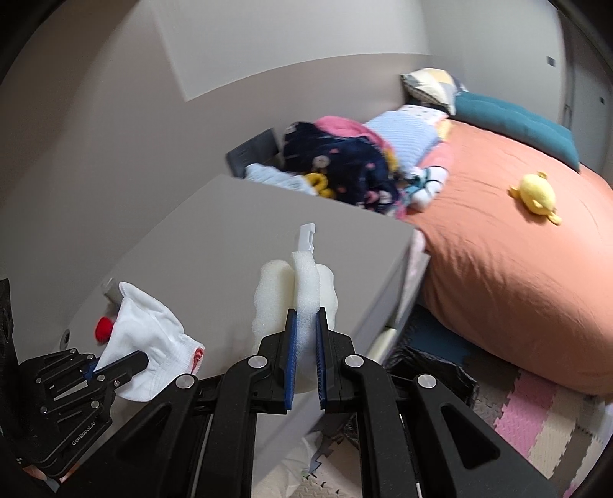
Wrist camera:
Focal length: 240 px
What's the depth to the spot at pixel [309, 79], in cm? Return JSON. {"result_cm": 64.7}
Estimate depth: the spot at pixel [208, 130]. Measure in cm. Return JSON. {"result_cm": 49.0}
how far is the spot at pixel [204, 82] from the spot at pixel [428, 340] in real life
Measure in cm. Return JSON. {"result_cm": 118.3}
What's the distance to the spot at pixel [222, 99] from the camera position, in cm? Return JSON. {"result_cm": 47.1}
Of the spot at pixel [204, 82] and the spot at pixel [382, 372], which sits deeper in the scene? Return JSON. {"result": "spot at pixel [204, 82]"}
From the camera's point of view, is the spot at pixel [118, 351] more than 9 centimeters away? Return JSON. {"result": true}
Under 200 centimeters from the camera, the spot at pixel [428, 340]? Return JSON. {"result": true}
